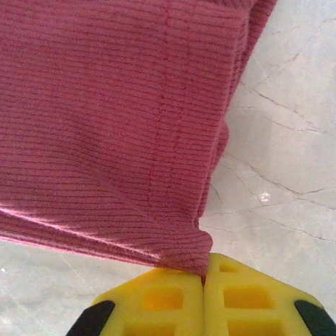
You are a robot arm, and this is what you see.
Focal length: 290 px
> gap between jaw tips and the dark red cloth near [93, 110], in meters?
around 0.059 meters
